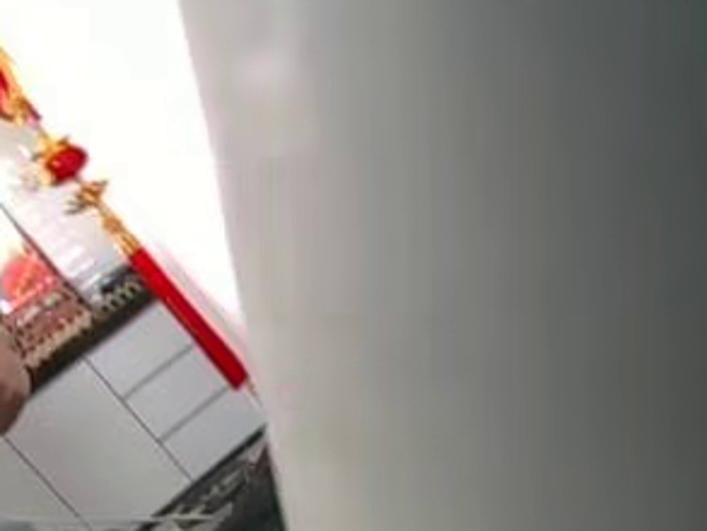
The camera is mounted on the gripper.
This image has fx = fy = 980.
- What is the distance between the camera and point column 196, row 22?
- It's roughly 0.060 m from the lens.
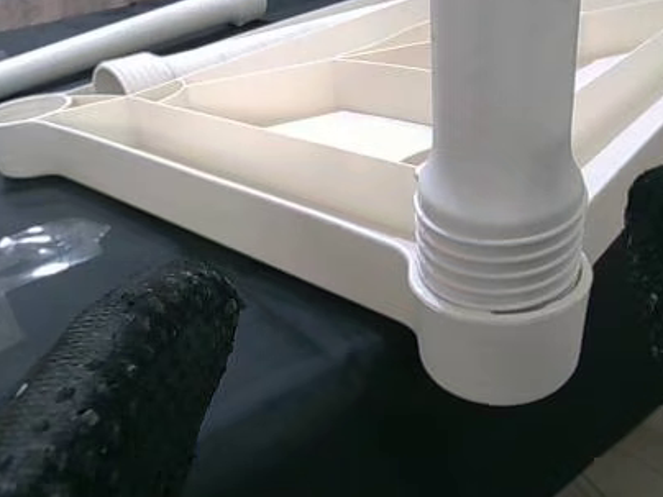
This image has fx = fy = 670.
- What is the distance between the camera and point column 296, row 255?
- It's roughly 0.259 m from the lens.
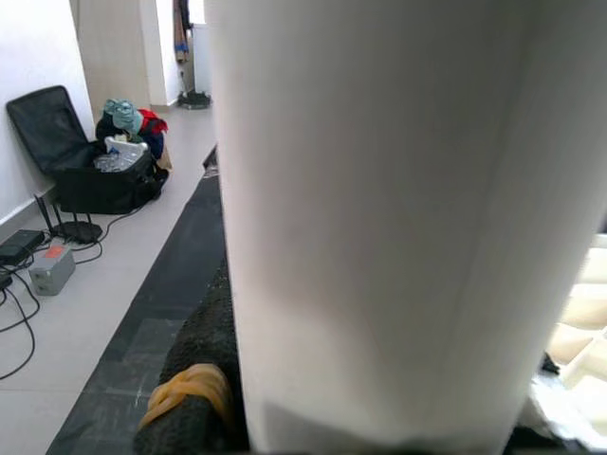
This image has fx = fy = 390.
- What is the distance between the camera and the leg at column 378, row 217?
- It's roughly 0.039 m from the lens.
